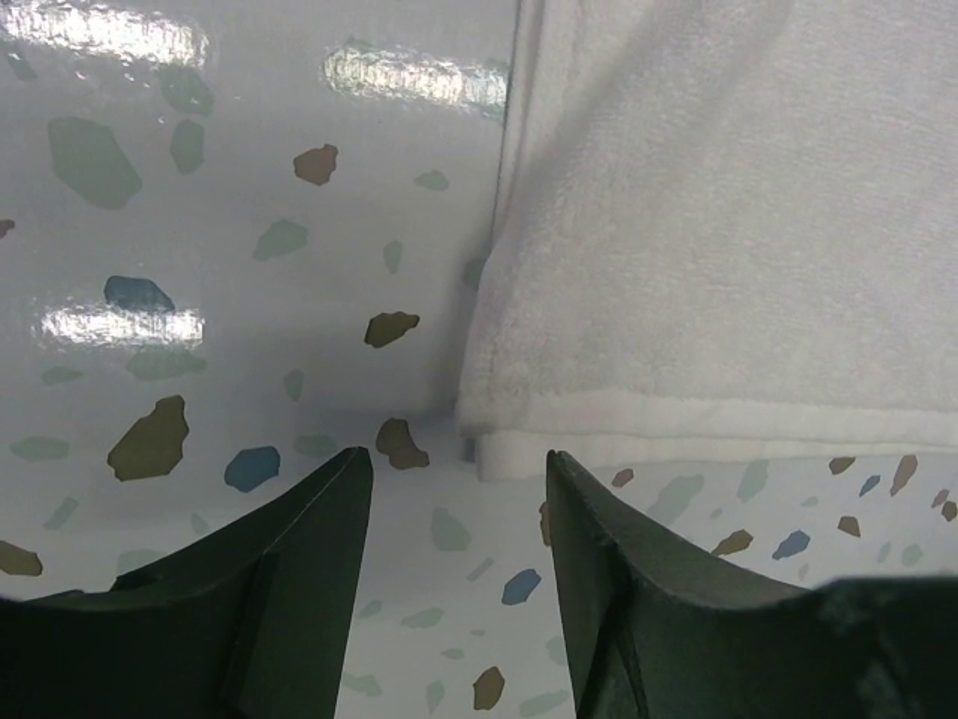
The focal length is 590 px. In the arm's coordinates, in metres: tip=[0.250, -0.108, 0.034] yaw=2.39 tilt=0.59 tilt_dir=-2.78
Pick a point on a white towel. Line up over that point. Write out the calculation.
White towel: pixel (720, 277)
Going straight down, the gripper lands at: (435, 421)
Gap right in the image ≈ 0.089 m
Gap up in the image ≈ 0.039 m
Image right, in the arm's axes = (cos(yaw), sin(yaw)) = (cos(2.39), sin(2.39)) = (-0.731, 0.683)
Image up, in the arm's axes = (-sin(yaw), cos(yaw)) = (-0.683, -0.731)
Move = gap right * image right + gap up * image up = 0.089 * (-0.731, 0.683) + 0.039 * (-0.683, -0.731) = (-0.092, 0.032) m
Goal = tip + move = (0.250, -0.108) + (-0.092, 0.032) = (0.158, -0.076) m
Distance to move = sqrt((-0.092)^2 + 0.032^2) = 0.097 m
Lined up before the move (within 0.02 m)? 0.097 >= 0.02, so no
